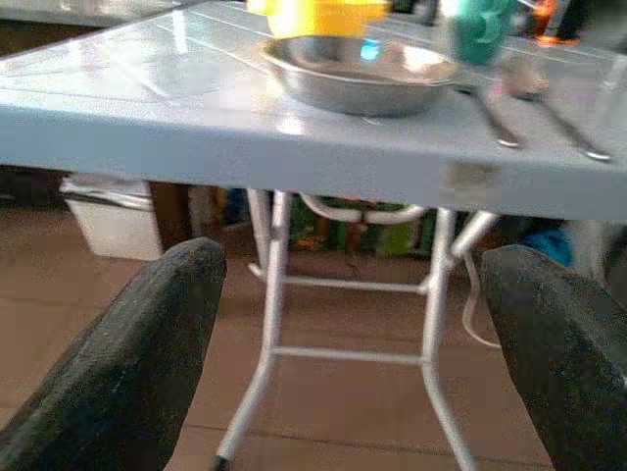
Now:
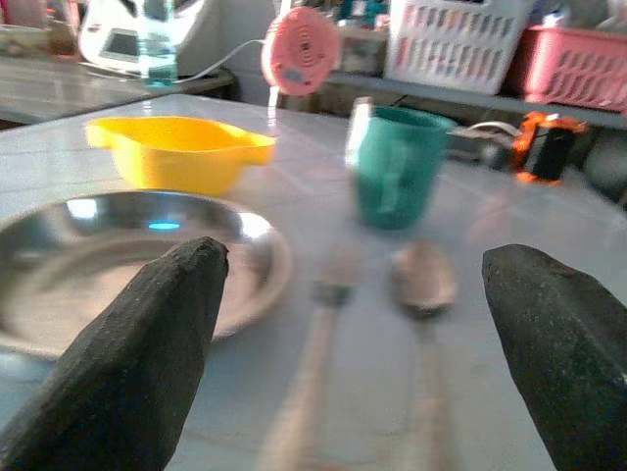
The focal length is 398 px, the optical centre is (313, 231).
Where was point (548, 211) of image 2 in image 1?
[574, 57]
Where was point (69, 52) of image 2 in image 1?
out of view
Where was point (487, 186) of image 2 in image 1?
[520, 46]
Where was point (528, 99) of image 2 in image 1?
out of view
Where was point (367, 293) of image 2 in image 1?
[491, 92]
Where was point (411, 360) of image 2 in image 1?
[541, 115]
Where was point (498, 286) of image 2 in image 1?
on the gripper
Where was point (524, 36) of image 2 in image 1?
out of view
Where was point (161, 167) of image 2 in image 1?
[324, 17]
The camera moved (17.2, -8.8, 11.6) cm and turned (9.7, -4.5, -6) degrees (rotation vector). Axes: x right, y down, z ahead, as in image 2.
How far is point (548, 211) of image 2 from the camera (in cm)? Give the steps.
Match in image 1: (574, 57)
Lens distortion: small
Without the rotation = (574, 57) rotated by (-9.7, 4.5, 6) degrees = (619, 154)
Parallax in x = 619 - 548 = 71 px
Pixels from centre = 619 - 313 = 306 px
Depth = (focal length * move right - pixels from centre * move ahead) / parallax = (398 * 17.2 - 306 * 11.6) / 71 = (6845.6 - 3549.6) / 71 = 3296 / 71 = 46.4 cm
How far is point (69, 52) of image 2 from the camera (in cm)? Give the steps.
Match in image 1: out of view, so can't triangulate
Depth by eye ~ 106.2 cm
